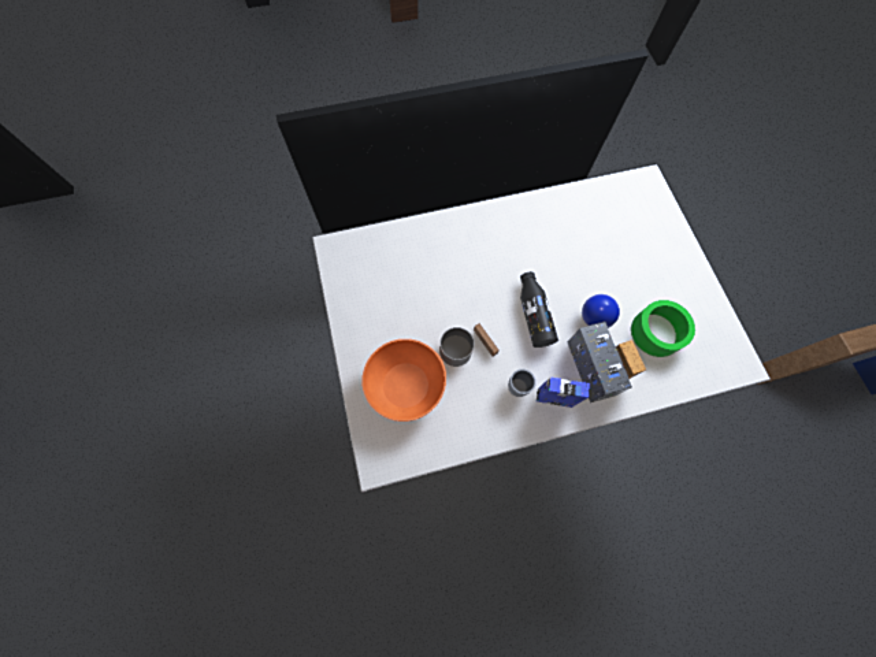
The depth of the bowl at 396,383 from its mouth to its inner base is 0.05 m.
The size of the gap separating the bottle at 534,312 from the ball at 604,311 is 0.06 m.
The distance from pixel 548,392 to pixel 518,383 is 0.09 m.
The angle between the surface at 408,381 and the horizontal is 0 degrees.
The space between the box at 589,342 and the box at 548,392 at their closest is 0.03 m.
